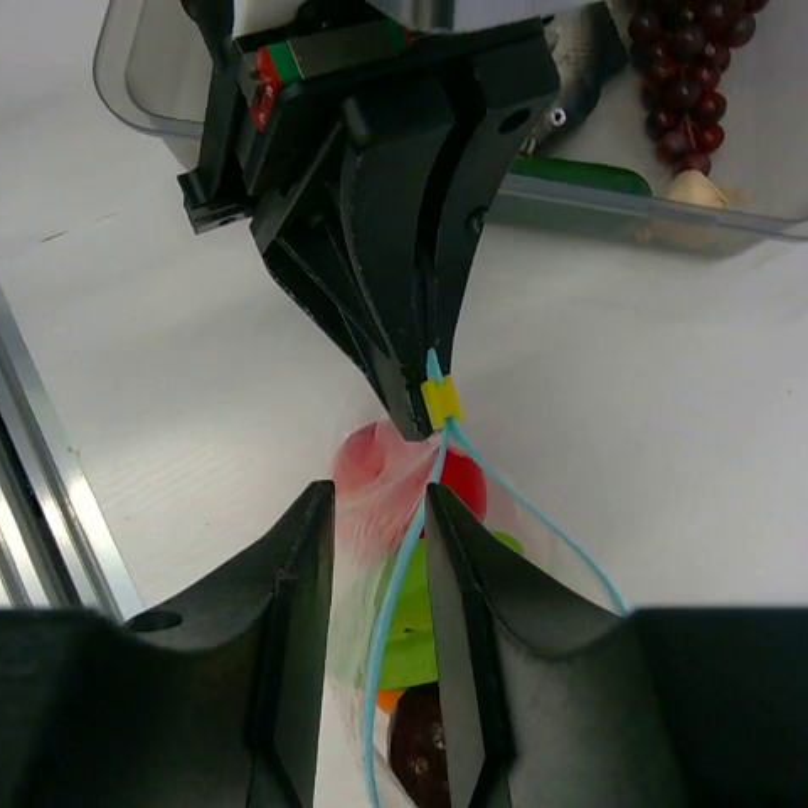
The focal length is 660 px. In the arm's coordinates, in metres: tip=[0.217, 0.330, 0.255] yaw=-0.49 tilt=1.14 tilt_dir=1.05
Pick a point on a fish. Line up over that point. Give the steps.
Fish: at (586, 42)
Going straight down, the gripper lands at: (363, 558)
Offset right in the picture ≈ 0.144 m
Offset up in the picture ≈ 0.321 m
Picture right, in the arm's axes = (cos(yaw), sin(yaw)) = (cos(-0.49), sin(-0.49)) = (0.882, -0.471)
Picture up, in the arm's axes = (-sin(yaw), cos(yaw)) = (0.471, 0.882)
Move = offset right × picture right + offset up × picture up = 0.144 × (0.882, -0.471) + 0.321 × (0.471, 0.882) = (0.278, 0.215) m
New position = tip + move = (0.217, 0.330) + (0.278, 0.215) = (0.495, 0.545) m
Distance to move = √(0.278² + 0.215²) = 0.351 m
Lined up already (within 0.02 m)? 0.351 ≥ 0.02, so no
